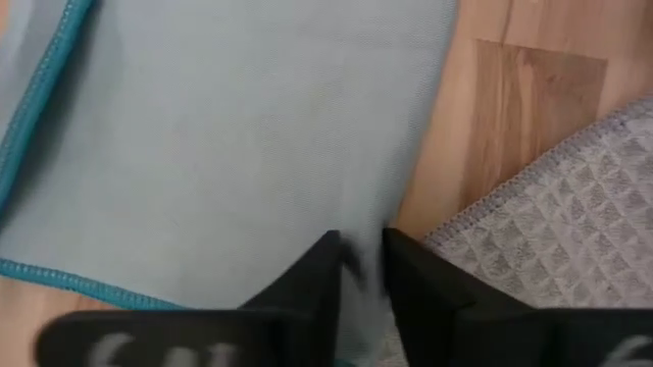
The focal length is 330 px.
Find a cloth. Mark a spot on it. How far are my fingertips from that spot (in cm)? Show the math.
Where the fingertips would meet: pixel (360, 244), depth ≈ 11.0 cm
Cloth: pixel (235, 120), depth ≈ 10.8 cm
Forward = object depth − fingertip depth = 10.8 − 11.0 = -0.2 cm
Right of the fingertips ≈ -4.1 cm
Down from the fingertips ≈ -4.1 cm
Straight-line distance = √(forward² + right² + down²) = √((-0.2)² + (-4.1)² + (-4.1)²) = 5.8 cm
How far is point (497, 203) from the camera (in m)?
0.10
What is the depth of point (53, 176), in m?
0.11
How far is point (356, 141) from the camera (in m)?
0.10
